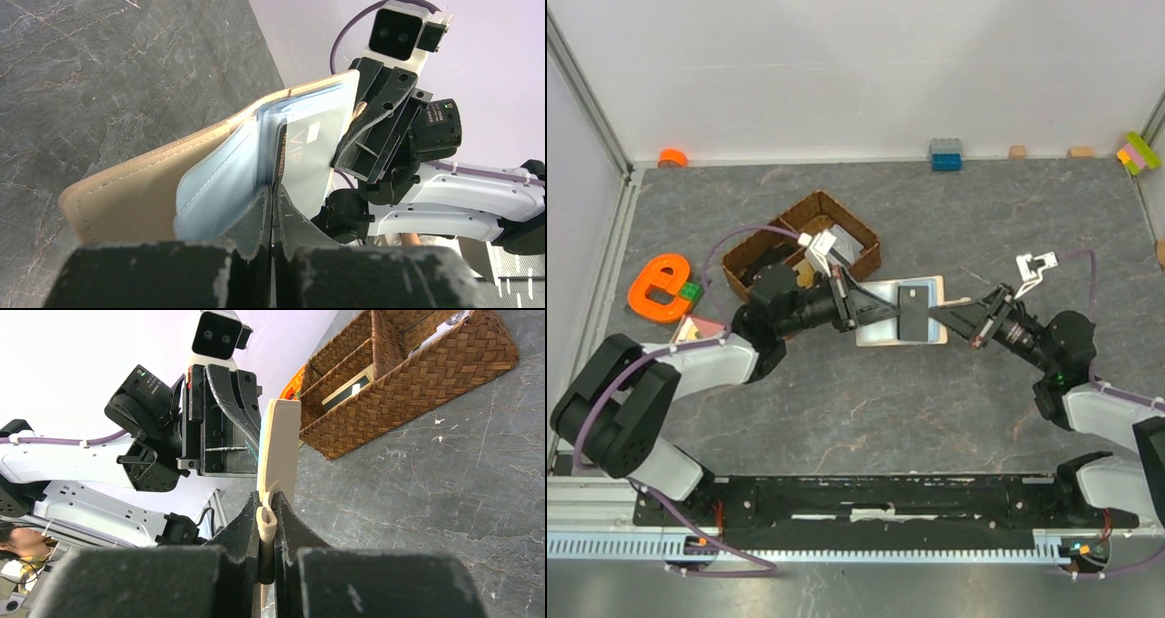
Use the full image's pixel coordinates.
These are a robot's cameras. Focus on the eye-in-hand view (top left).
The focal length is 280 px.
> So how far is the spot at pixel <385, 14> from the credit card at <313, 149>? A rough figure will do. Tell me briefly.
168 millimetres
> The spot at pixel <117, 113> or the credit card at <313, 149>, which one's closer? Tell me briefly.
The credit card at <313, 149>, I think.
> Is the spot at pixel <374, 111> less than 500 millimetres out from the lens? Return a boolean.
True
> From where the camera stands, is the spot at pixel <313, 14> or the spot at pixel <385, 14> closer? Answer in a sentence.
It's the spot at pixel <385, 14>.
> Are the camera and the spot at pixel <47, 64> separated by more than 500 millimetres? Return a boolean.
False
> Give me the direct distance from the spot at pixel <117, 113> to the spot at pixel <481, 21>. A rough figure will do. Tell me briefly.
Close to 663 millimetres.
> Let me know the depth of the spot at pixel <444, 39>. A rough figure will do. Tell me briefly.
573 millimetres from the camera.
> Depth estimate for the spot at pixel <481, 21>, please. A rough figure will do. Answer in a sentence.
It's about 544 millimetres away.
